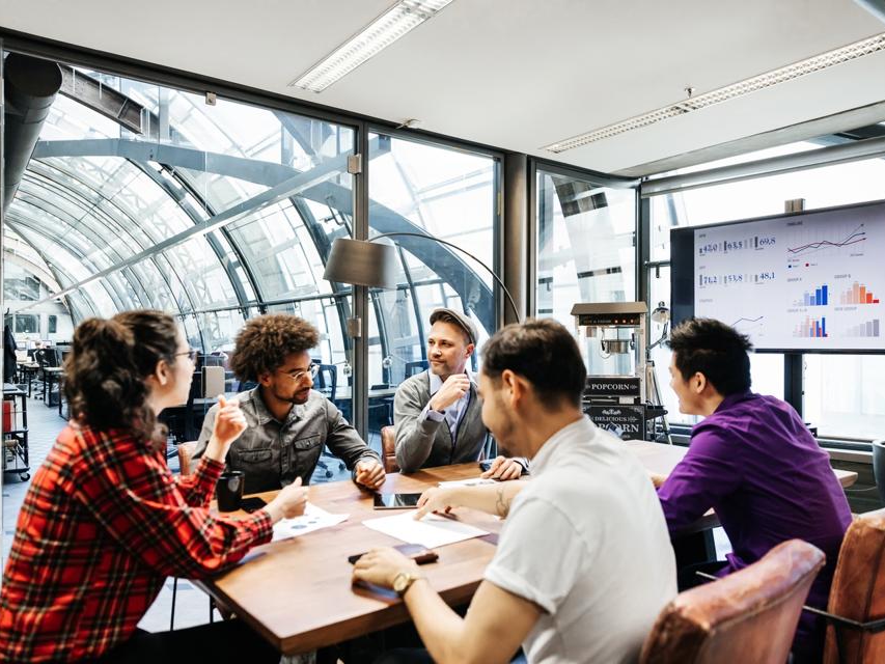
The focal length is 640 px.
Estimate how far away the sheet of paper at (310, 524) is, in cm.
180.9
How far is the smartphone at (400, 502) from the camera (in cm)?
204.7
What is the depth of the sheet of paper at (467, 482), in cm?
228.8
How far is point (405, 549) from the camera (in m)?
1.544
